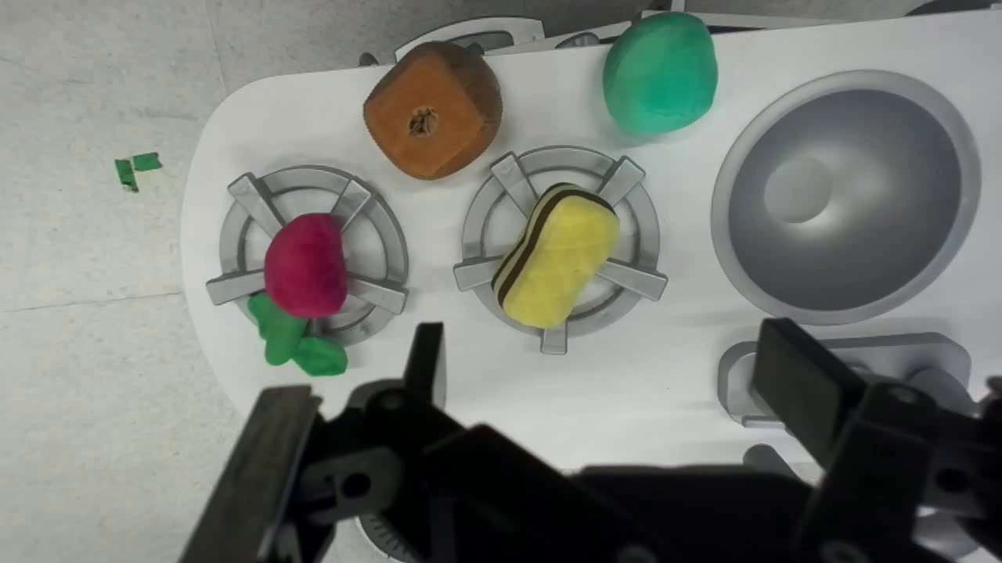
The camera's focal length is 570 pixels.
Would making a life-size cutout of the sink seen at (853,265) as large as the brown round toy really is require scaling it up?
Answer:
no
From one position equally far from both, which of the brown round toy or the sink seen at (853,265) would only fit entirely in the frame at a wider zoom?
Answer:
the sink
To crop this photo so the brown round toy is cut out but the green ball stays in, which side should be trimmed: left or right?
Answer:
left
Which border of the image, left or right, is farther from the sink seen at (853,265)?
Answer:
left
